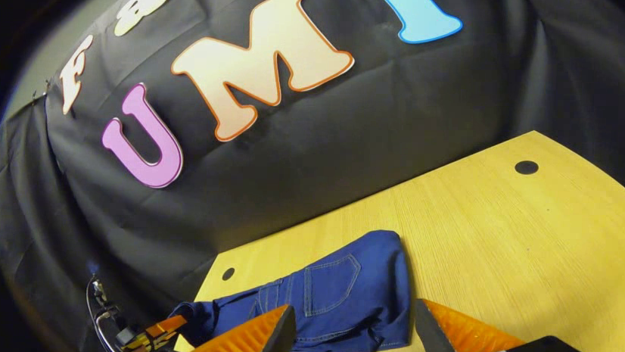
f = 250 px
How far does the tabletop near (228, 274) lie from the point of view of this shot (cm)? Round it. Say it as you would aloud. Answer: sixty-five centimetres
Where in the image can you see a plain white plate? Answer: can't see any plain white plate
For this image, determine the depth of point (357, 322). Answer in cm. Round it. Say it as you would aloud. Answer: twenty-seven centimetres
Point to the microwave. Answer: not in the image
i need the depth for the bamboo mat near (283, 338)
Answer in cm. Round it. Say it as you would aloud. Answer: can't see any bamboo mat
